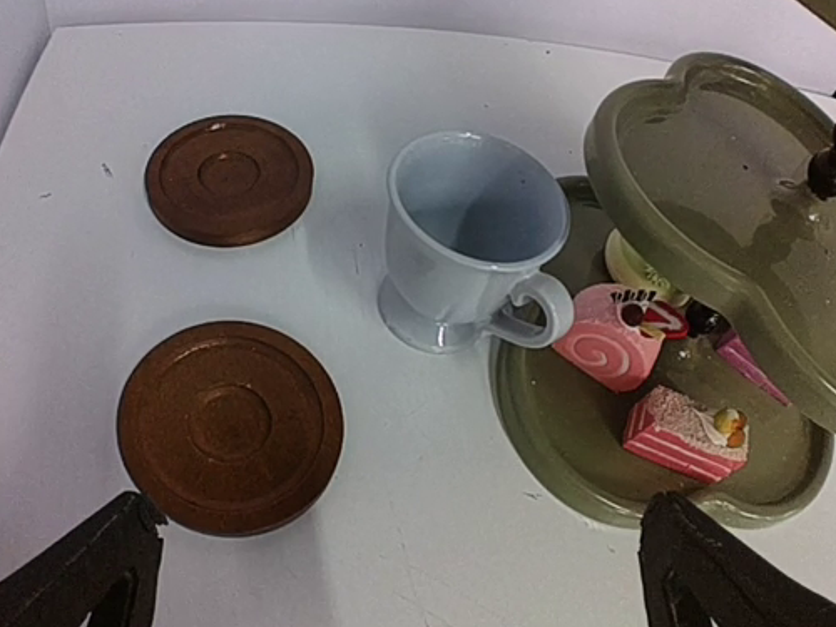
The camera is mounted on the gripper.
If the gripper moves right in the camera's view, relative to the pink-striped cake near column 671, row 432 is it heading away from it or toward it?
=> toward it
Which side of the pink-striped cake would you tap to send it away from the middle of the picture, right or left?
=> left
